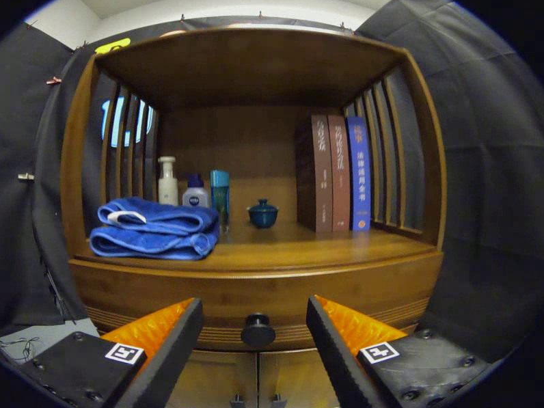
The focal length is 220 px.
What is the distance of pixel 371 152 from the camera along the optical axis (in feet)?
1.488

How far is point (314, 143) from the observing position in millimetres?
433

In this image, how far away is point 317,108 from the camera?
1.945ft

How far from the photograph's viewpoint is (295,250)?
318 mm

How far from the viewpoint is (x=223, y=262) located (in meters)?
0.263

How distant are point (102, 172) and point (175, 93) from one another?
285 millimetres

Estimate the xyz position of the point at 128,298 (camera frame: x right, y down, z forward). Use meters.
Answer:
(-0.184, 0.141, 0.221)

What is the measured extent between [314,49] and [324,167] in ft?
0.868

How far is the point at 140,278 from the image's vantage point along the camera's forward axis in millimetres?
220

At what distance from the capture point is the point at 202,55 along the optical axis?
0.292 m

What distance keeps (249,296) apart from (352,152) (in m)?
0.369

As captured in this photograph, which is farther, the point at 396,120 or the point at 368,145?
the point at 368,145

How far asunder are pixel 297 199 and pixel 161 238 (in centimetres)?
39.0

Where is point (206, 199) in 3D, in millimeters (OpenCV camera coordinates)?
(-143, -11, 472)

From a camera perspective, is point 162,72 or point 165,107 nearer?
point 162,72

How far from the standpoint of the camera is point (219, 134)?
1.877 feet

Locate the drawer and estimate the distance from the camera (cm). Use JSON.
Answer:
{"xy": [257, 292], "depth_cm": 23.2}

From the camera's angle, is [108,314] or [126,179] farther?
[126,179]
